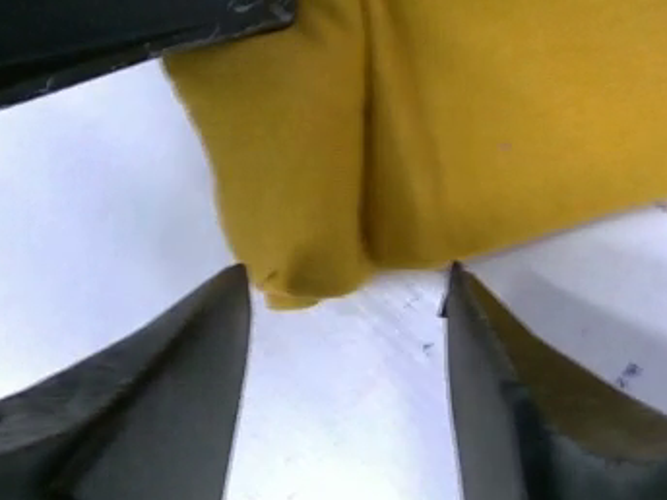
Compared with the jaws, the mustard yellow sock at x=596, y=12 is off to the right.
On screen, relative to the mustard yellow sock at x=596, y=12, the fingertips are lower.
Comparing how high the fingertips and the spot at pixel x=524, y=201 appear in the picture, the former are lower.
